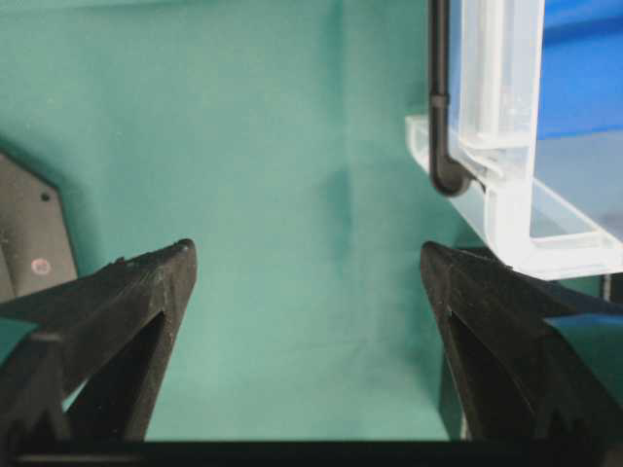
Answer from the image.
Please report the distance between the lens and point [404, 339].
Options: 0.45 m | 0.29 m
0.45 m
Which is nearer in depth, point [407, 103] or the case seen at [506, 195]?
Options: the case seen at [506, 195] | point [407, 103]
the case seen at [506, 195]
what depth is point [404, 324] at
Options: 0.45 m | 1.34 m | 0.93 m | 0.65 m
0.45 m
